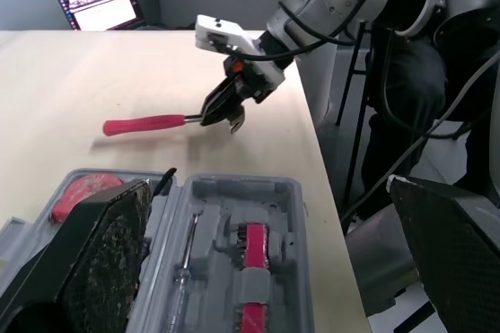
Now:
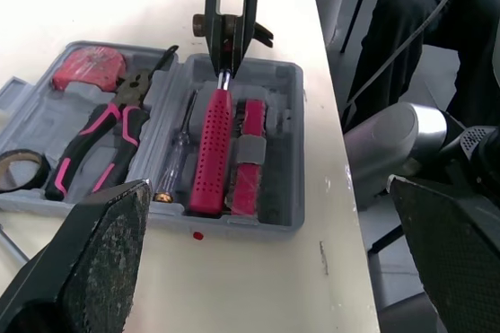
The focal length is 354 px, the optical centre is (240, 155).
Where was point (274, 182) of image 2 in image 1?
[281, 320]
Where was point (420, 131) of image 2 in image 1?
hidden
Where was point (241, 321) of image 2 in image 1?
out of view
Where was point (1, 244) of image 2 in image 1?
out of view
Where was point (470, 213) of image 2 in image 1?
on the gripper
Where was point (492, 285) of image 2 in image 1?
on the gripper
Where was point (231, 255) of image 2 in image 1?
out of view
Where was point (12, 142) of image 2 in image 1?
hidden
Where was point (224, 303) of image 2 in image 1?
out of view
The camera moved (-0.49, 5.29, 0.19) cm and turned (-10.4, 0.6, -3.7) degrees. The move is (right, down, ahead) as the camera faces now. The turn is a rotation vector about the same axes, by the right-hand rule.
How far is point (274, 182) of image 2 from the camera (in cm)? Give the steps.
Same point in image 1: (281, 320)
Lens distortion: small
Without the rotation = (281, 320) rotated by (10.4, -0.6, 3.7) degrees = (267, 249)
Parallax in y = 249 - 182 = 67 px
Pixels from centre = 249 - 155 = 94 px
Depth = (focal length * move down - pixels from centre * move ahead) / parallax = (354 * 5.29 - 94 * 0.19) / 67 = (1872.66 - 17.86) / 67 = 1854.8 / 67 = 27.7 cm
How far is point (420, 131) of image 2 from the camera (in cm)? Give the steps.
Same point in image 1: hidden, so can't triangulate
Estimated depth: about 39.1 cm
